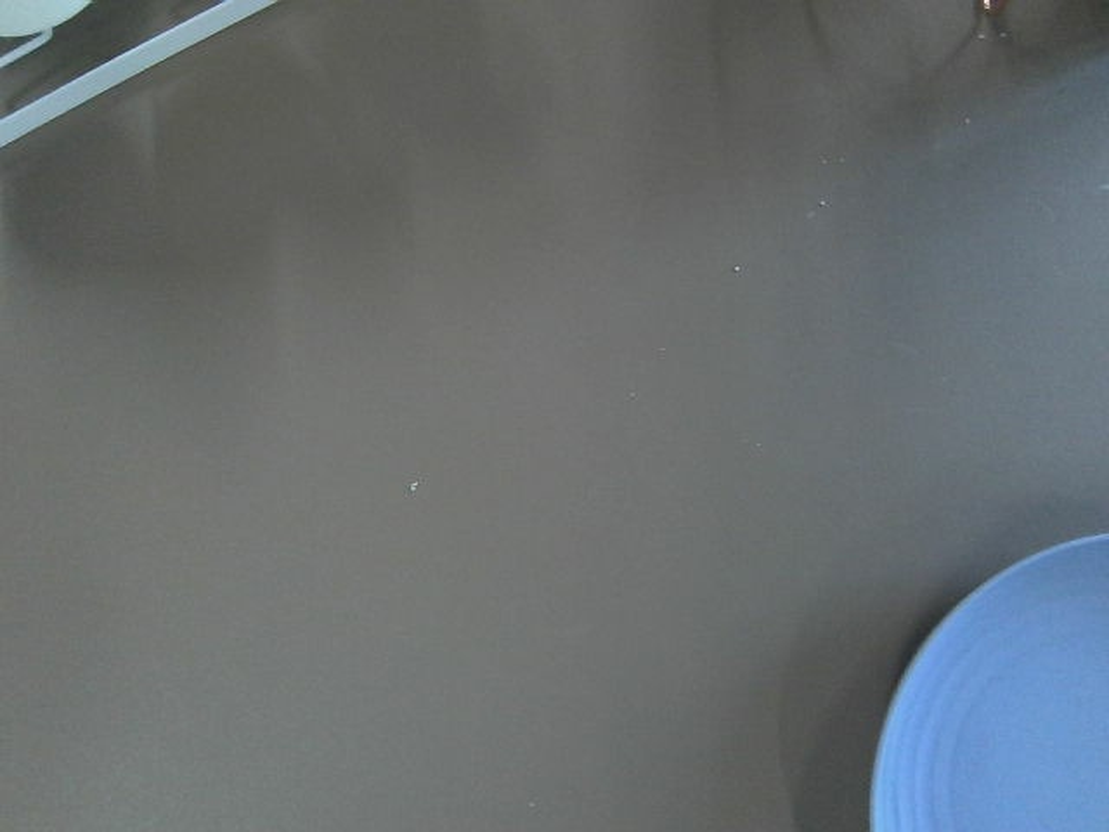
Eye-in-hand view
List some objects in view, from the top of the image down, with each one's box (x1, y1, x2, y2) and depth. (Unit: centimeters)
1. white rack: [0, 0, 279, 147], 36.0 cm
2. blue plate: [872, 536, 1109, 832], 34.7 cm

